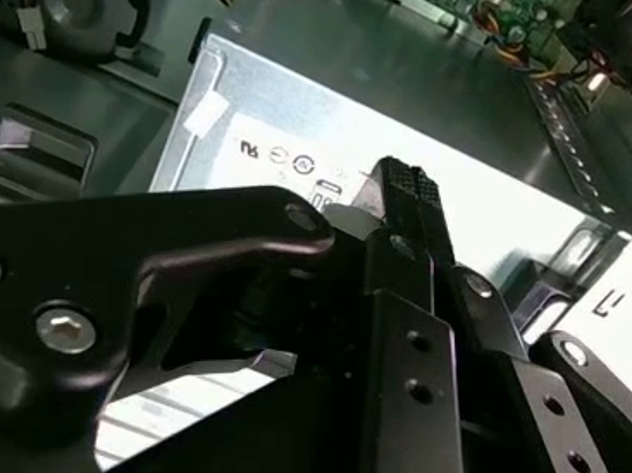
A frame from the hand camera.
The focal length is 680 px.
Depth to the spot at pixel (558, 442), please. Give it in cm. Roughly is fine.
=> 8
Compare the depth of the spot at pixel (81, 337) and the spot at pixel (243, 11). Which is farther?
=> spot at pixel (243, 11)
From where the camera sits, does the spot at pixel (104, 265) lie nearer than the spot at pixel (598, 64)?
=> Yes.
Guess how far the spot at pixel (429, 258) is from the lens. Give it in cm. Roughly is fine.
=> 12
